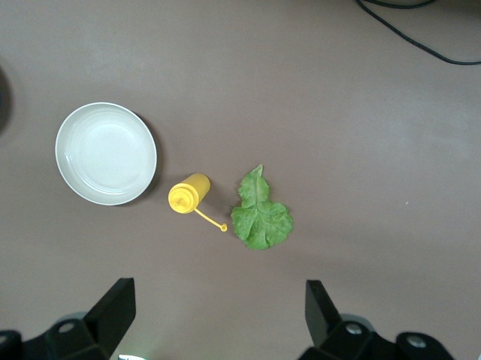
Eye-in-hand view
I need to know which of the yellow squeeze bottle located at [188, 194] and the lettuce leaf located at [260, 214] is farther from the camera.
the lettuce leaf
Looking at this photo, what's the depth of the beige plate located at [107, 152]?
around 575 millimeters
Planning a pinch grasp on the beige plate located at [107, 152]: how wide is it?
around 201 millimeters
